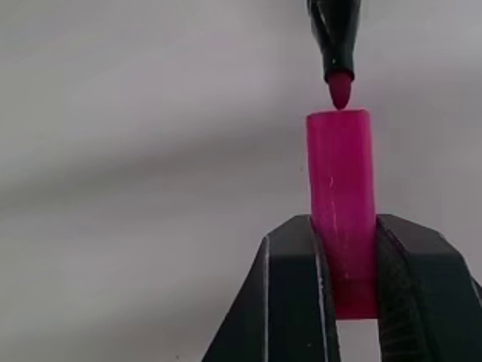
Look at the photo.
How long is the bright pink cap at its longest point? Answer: ~3.3 centimetres
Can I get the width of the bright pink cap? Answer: ~1.0 centimetres
